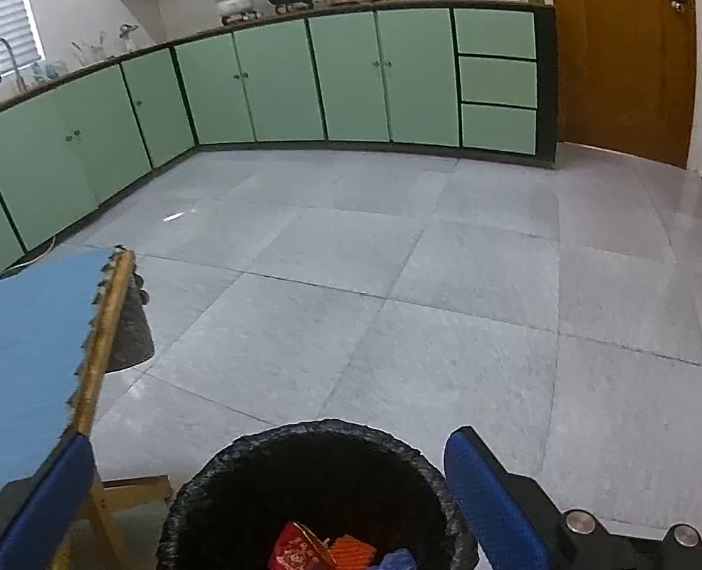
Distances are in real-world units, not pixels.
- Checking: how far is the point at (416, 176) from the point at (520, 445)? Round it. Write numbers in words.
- One hundred thirty-eight centimetres
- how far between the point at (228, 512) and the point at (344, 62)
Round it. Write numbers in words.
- Two hundred five centimetres
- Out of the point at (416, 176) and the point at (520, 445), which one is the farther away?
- The point at (416, 176)
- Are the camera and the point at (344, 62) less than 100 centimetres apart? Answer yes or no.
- No
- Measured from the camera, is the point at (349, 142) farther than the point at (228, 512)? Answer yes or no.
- Yes
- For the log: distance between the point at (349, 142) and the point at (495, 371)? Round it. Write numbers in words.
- One hundred sixty-four centimetres
